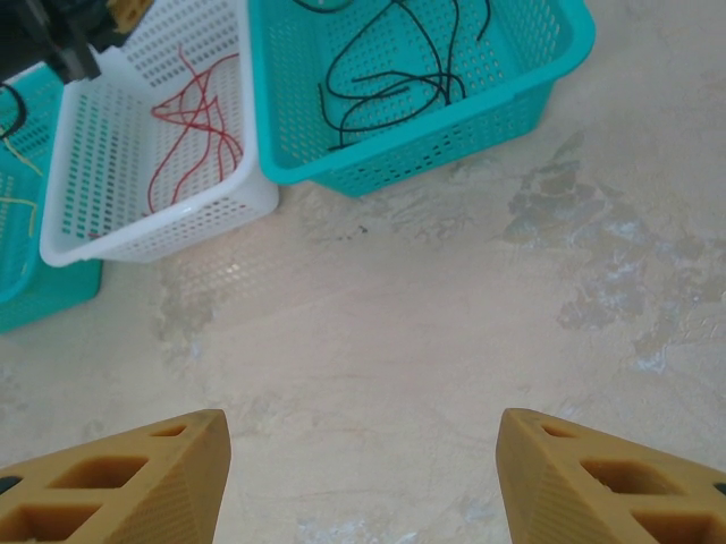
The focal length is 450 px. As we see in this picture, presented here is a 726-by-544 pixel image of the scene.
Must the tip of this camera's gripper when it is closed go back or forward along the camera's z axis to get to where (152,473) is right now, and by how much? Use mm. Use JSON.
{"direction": "back", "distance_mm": 27}

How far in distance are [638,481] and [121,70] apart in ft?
2.347

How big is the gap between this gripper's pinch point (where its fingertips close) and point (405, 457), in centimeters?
28.2

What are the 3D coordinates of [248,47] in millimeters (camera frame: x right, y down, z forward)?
(-109, -217, 433)

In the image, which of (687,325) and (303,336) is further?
(303,336)

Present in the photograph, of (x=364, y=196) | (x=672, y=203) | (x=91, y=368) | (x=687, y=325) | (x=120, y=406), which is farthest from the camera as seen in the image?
(x=91, y=368)

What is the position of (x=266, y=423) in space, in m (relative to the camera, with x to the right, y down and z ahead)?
(-0.086, 0.140, 0.406)

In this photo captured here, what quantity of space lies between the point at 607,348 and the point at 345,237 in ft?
0.802

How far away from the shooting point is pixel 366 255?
1.392ft

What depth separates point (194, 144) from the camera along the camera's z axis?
22.51 inches

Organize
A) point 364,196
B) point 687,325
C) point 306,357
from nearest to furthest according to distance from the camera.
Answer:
point 687,325 < point 306,357 < point 364,196

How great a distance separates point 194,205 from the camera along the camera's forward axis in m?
0.385

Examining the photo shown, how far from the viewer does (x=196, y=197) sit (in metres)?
0.386

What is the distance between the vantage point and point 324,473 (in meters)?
0.369

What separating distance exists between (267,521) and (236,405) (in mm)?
105

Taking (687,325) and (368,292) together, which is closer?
(687,325)

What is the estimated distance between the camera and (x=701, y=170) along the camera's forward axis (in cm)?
33.6

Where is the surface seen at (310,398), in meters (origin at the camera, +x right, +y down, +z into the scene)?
(-0.045, 0.115, 0.397)

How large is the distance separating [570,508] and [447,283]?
32.4cm

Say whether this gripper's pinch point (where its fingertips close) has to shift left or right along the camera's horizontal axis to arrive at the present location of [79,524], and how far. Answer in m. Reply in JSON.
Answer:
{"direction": "left", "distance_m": 0.039}

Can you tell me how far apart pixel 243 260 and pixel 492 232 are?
0.260 m

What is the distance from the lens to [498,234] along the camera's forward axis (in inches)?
15.01

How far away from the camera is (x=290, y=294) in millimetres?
443

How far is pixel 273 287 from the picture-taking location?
0.454 meters

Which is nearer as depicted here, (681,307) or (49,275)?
(681,307)

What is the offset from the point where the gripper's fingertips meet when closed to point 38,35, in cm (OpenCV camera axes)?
(-15.2, -14.4, 11.5)

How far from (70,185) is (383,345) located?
1.310 feet
